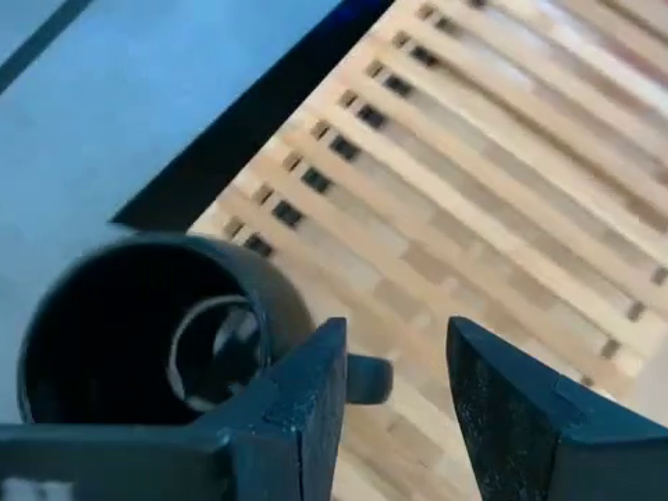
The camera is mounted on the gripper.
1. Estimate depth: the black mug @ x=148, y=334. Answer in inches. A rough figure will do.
8 in
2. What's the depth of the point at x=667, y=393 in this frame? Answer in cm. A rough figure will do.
39 cm
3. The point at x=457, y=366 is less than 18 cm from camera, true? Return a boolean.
true
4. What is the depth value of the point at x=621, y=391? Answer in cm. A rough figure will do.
24 cm
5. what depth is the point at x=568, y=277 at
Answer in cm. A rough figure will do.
26 cm
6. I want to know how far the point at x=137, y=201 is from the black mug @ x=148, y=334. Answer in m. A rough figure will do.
0.44 m
